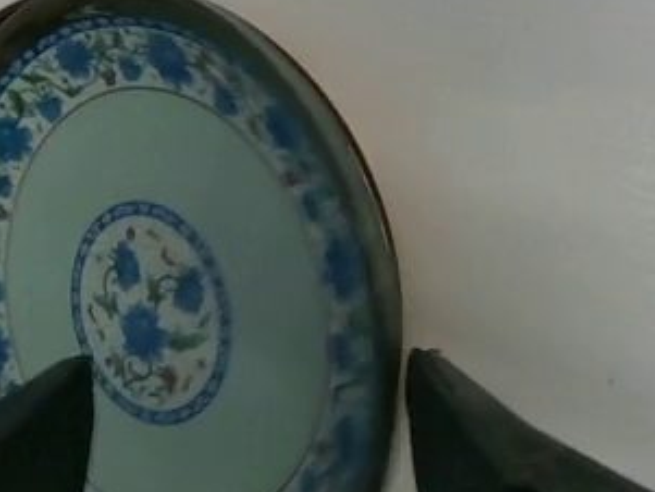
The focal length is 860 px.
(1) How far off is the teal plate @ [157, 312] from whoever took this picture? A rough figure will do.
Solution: About 19 centimeters
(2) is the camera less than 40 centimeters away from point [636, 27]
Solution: Yes
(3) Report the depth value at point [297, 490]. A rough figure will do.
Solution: About 18 centimeters
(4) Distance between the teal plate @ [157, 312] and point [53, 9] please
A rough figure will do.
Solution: About 7 centimeters
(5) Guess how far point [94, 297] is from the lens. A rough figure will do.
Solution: About 19 centimeters
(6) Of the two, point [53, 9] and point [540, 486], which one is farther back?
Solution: Point [53, 9]
